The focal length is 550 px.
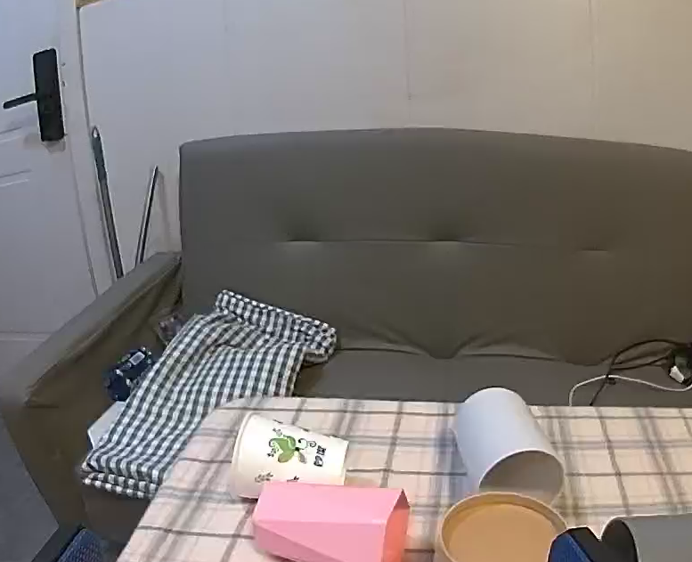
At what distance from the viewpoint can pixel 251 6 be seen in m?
1.112

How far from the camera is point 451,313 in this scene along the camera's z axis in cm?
108.1

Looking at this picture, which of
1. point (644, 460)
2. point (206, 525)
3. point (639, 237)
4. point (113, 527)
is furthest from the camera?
point (639, 237)

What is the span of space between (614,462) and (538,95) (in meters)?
0.855

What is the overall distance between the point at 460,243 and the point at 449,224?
0.141ft

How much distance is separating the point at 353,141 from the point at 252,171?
0.220m

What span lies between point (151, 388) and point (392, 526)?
665 mm

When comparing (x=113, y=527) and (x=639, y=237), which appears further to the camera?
(x=639, y=237)

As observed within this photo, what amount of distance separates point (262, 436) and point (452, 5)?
3.277ft

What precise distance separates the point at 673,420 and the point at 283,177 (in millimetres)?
861

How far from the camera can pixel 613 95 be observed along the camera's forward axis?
3.370 ft

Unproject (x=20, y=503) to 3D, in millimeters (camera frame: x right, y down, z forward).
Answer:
(-806, 520, 1096)

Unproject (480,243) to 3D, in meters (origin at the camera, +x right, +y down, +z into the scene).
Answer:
(0.263, -0.078, 1.055)

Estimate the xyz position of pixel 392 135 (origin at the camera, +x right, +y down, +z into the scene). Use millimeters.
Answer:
(93, -292, 1070)

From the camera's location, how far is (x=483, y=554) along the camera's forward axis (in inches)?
9.78

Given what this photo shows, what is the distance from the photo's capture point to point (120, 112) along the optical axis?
1.239m

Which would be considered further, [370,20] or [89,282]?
[89,282]

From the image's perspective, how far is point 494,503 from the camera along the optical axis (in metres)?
0.284

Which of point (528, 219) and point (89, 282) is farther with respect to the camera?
point (89, 282)

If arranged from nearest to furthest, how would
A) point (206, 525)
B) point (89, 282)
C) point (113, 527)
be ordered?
point (206, 525) → point (113, 527) → point (89, 282)

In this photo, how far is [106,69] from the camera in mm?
1210

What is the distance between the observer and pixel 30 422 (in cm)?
74.9

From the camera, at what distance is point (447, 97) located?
3.615 feet
